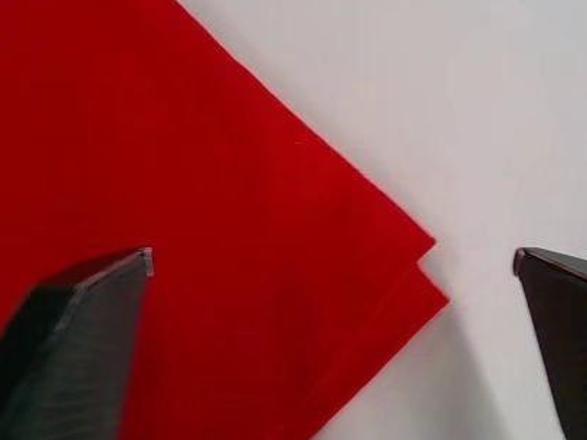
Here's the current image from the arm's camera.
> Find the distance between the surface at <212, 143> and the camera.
approximately 14.1 cm
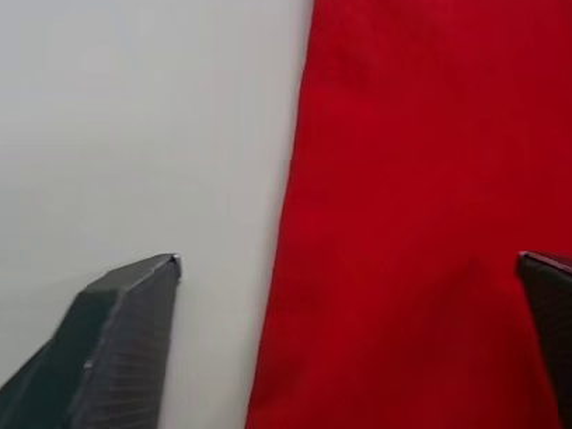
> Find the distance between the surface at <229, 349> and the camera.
approximately 9.7 cm
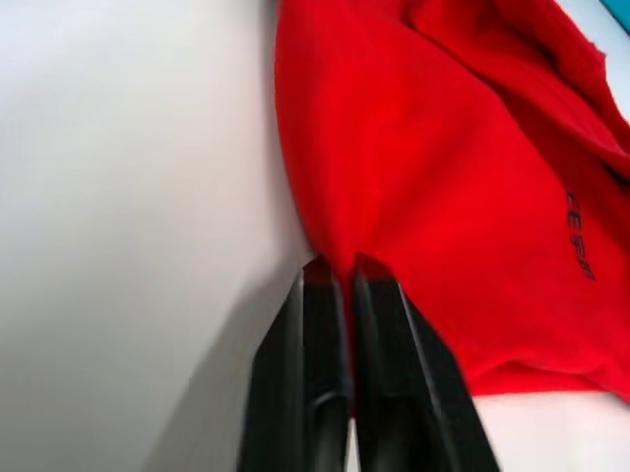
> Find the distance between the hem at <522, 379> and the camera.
approximately 11.1 cm
